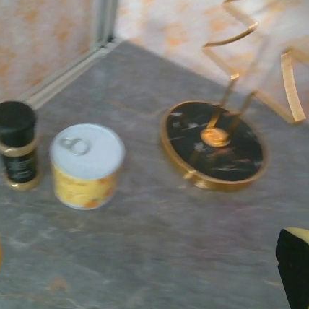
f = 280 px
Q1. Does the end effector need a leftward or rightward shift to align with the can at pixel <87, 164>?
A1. The can at pixel <87, 164>? left.

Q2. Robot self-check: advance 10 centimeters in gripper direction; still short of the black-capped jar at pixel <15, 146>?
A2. yes

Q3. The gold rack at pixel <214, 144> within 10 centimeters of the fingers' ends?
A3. no

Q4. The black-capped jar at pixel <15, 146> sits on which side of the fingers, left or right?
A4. Easy: left.

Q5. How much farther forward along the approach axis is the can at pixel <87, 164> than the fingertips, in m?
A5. 0.178 meters forward.

